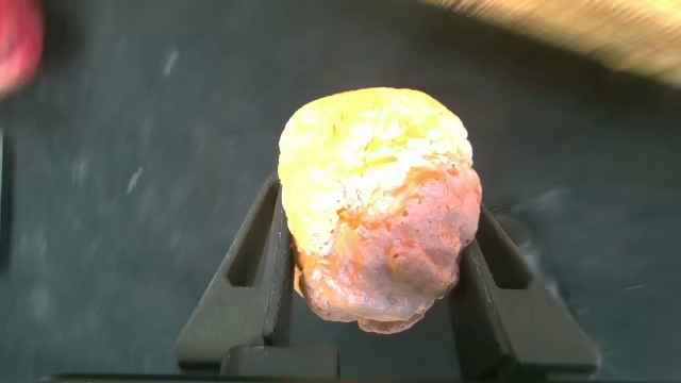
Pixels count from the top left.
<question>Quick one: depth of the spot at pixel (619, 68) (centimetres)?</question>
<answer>~17.8 cm.</answer>
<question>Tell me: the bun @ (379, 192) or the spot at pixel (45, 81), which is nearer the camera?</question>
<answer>The bun @ (379, 192).</answer>
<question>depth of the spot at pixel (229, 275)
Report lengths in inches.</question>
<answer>~3.1 in.</answer>
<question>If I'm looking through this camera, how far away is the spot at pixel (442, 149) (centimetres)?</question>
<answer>~8.0 cm.</answer>
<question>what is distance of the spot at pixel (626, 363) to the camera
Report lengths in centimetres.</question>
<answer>~23.4 cm.</answer>
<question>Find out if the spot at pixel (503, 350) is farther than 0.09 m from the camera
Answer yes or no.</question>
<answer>No.</answer>
